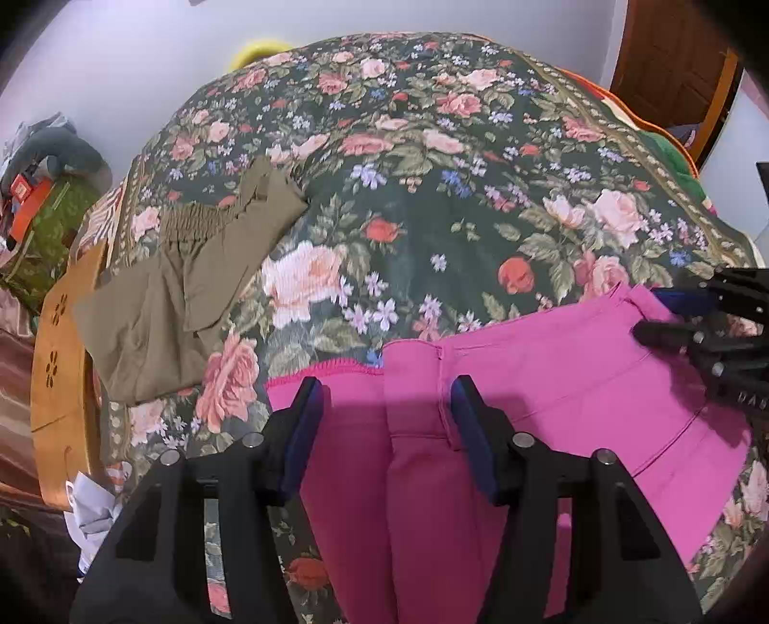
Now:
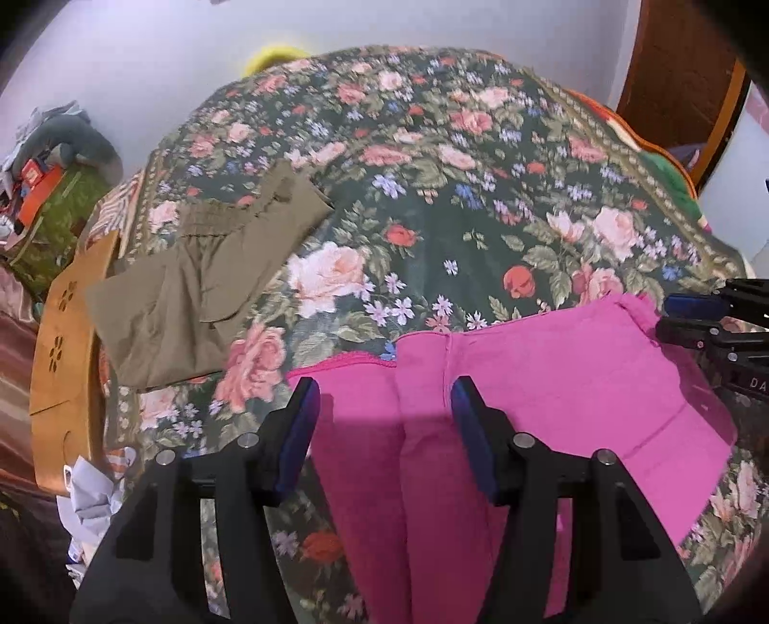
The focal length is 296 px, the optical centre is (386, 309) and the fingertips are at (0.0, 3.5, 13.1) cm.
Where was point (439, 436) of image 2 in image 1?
[428, 450]
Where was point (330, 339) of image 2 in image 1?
[306, 351]
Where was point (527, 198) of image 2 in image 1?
[522, 182]
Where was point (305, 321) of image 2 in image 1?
[279, 332]
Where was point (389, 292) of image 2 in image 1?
[369, 294]
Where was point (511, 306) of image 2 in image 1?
[508, 304]
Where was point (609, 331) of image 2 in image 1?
[615, 329]
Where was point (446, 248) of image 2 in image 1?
[432, 244]
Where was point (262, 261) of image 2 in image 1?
[242, 264]
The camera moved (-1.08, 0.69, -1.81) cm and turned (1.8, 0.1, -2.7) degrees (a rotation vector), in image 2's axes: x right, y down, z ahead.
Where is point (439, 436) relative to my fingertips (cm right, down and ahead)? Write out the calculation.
In image 1: (428, 450)
Lens distortion: too large to triangulate
Depth ≈ 11.8 cm
Right of the camera ≈ 2.3 cm
Down from the camera ≈ 5.5 cm
From the fingertips = (right, down, depth) − fingertips = (2.3, 5.5, 11.8) − (0.0, 3.5, 13.1) = (2.3, 2.0, -1.3) cm
If I closed now, would that point be between the fingertips? maybe
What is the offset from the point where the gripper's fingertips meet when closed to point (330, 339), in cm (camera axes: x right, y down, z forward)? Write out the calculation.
In image 1: (306, 351)
Lens distortion: small
With the camera's turn undone = (306, 351) rotated by (-1.8, -0.1, 2.7) degrees = (303, 357)
Disparity in x = 303 − 330 = -27 px
Pixels from centre = 303 − 386 = -83 px
Depth = (focal length × move right − pixels from centre × move ahead) ÷ disparity = (296 × (-1.08) − (-83) × (-1.81)) ÷ (-27) = (-319.68 − 150.23) ÷ (-27) = -469.91 ÷ (-27) = 17.4 cm
Right of the camera = (x − centre x) × depth ÷ focal length = (330 − 386) × 17.4 ÷ 296 = -3.3 cm
Down from the camera = (y − centre y) × depth ÷ focal length = (339 − 309) × 17.4 ÷ 296 = 1.8 cm
From the fingertips = (right, down, depth) − fingertips = (-3.3, 1.8, 17.4) − (0.0, 3.5, 13.1) = (-3.3, -1.7, 4.3) cm
If I closed now, would that point be between the fingertips? no
